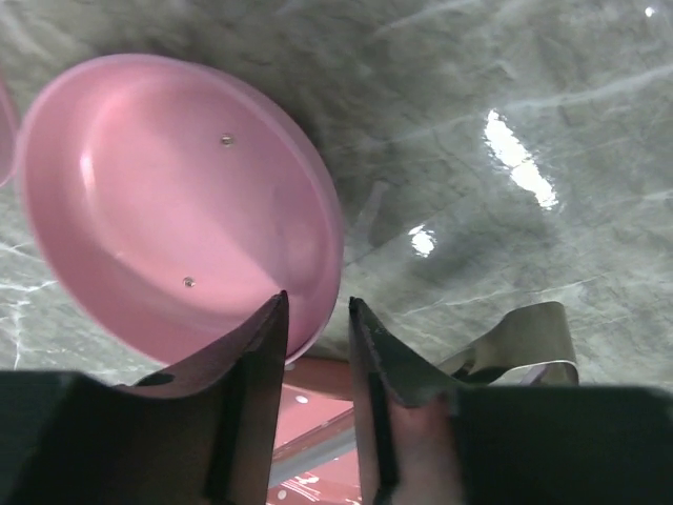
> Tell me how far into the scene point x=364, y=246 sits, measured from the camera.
approx. 15.6 cm
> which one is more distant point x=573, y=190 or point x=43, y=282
point x=43, y=282
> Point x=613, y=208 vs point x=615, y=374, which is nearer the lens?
point x=613, y=208
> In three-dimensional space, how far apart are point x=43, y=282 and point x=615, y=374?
approx. 28.6 cm
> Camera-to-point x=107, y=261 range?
approx. 16.5 cm
